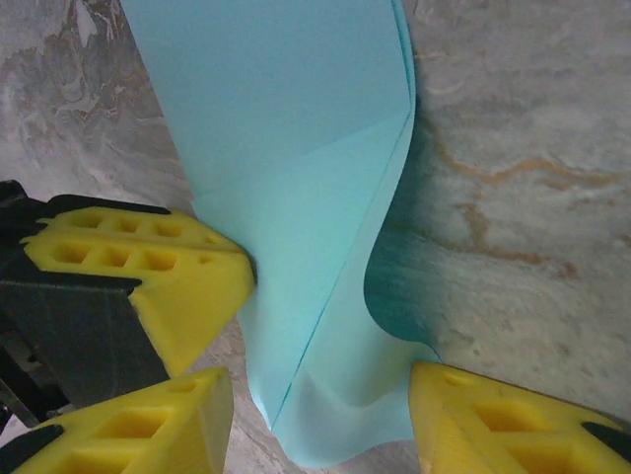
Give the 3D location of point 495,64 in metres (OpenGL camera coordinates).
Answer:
(0.030, 0.029, -0.064)

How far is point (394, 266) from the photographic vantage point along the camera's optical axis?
9.1 cm

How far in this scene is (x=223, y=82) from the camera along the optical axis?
116 millimetres

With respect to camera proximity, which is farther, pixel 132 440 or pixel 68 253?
pixel 68 253

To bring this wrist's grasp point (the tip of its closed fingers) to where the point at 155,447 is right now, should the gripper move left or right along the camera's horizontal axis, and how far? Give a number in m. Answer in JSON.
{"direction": "left", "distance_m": 0.026}

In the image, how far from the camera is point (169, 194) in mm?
163

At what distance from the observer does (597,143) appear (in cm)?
5.8

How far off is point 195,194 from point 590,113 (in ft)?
0.41

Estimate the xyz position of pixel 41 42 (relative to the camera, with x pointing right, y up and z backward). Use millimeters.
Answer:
(-160, 113, -222)

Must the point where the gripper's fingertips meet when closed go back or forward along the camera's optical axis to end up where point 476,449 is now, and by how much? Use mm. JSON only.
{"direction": "back", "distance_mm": 35}

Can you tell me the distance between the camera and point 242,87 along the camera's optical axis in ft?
0.36

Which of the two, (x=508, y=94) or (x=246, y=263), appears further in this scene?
(x=246, y=263)

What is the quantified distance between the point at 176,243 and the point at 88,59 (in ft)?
0.40

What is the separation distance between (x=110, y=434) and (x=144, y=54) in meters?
0.13

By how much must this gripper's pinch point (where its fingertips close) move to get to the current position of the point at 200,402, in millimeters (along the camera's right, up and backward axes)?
(-23, 5, 22)

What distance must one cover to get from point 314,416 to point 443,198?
0.08m

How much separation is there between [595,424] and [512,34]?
65 millimetres

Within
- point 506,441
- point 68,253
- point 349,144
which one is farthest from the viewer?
point 68,253

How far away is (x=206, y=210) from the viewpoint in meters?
0.14

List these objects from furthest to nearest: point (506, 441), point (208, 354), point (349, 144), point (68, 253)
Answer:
point (208, 354) → point (68, 253) → point (349, 144) → point (506, 441)

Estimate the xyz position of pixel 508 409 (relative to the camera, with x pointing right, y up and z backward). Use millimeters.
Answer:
(36, -32, -71)

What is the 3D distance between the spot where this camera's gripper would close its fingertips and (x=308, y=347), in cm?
2.1

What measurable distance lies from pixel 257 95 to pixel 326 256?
0.159 feet

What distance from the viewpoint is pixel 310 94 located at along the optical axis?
9.4cm

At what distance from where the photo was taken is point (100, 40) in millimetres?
167

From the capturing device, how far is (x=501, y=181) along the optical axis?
6.9cm

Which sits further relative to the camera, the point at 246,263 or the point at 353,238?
the point at 246,263
